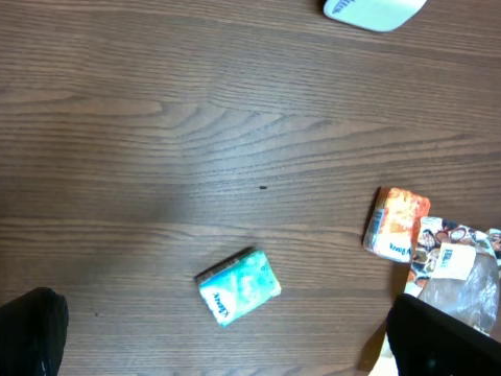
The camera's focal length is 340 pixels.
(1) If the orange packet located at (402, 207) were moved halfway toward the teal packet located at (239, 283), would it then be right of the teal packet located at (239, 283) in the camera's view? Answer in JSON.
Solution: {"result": "yes"}
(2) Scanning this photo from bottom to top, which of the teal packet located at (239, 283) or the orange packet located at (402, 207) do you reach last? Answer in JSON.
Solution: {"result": "the orange packet"}
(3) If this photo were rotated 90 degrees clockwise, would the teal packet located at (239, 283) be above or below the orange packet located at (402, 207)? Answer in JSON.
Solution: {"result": "above"}
